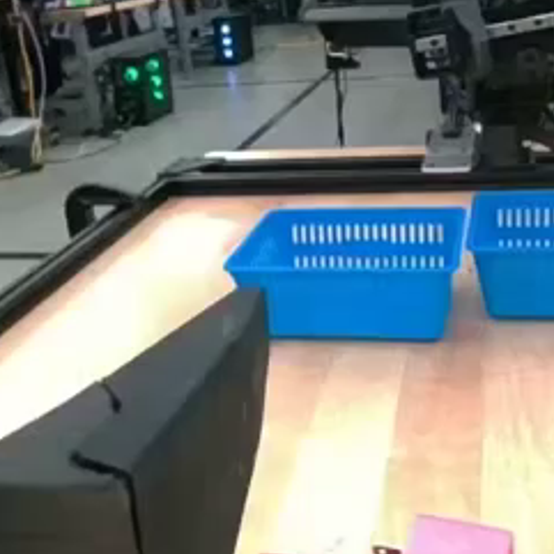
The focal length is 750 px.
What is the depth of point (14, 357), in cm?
50.5
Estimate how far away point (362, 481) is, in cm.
36.1
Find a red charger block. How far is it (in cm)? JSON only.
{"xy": [460, 552], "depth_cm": 28.3}
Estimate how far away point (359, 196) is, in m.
0.76
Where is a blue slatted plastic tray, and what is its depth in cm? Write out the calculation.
Position in the image: (380, 290)
Opposite edges: (233, 273), (451, 273)
Span in the image = 451 - 233 = 218 px
Actual span: about 13.9 cm
Depth = focal length * actual span / span in the image = 750 * 13.9 / 218 = 47.8 cm
